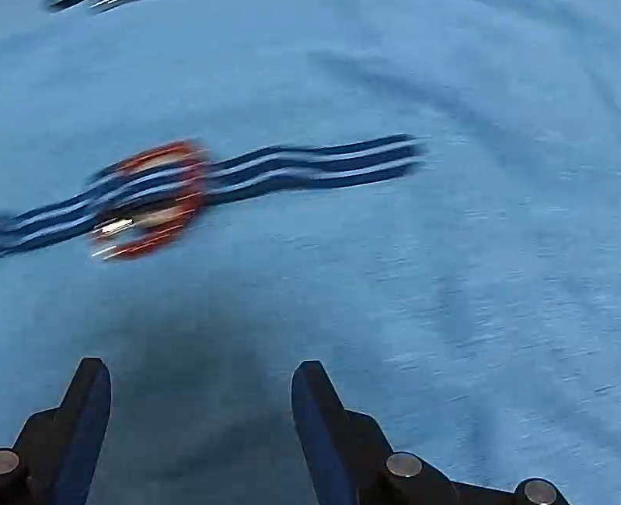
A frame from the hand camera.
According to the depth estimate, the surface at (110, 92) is 9in from the camera.
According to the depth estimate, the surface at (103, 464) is 6in from the camera.
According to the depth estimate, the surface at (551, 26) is 10in from the camera.
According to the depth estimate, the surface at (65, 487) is 3in from the camera.
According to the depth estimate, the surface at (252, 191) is 8in from the camera.
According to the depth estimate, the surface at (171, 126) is 9in from the camera.
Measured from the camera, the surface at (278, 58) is 10in away.
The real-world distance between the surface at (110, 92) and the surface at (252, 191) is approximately 4in.
